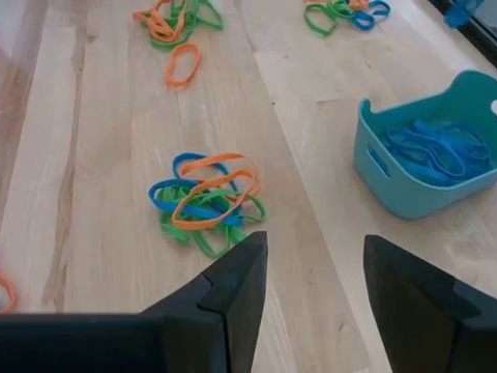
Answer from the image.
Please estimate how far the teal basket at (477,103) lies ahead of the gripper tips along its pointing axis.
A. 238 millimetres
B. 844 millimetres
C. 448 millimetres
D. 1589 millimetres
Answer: A.
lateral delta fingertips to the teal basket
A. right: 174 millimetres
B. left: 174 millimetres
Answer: A.
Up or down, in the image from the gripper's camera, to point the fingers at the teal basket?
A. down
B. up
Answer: B.
